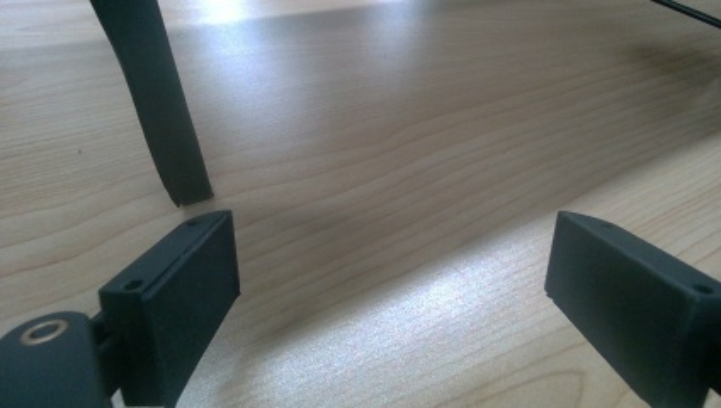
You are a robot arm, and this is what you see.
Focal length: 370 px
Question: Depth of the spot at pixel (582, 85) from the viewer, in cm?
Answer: About 23.7 centimeters

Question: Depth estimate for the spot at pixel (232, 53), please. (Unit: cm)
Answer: About 22.5 centimeters

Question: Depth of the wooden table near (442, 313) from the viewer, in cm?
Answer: About 12.6 centimeters

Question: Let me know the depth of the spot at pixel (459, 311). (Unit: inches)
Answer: About 5.0 inches

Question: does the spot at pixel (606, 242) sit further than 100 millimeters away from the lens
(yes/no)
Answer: No

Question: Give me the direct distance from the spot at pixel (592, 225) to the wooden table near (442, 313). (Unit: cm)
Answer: About 6.2 centimeters

